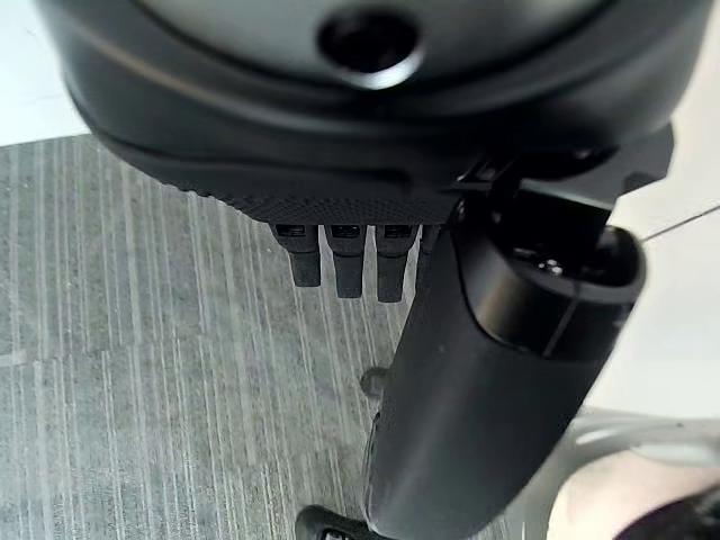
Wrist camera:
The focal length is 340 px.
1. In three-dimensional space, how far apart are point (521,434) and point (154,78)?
~7.9 cm
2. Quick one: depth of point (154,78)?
~4.5 cm
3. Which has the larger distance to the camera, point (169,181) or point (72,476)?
Point (72,476)
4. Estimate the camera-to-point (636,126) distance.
~4.9 cm
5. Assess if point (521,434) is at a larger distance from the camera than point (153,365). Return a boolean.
False
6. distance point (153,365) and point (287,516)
~32.7 cm
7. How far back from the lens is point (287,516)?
~53.6 cm
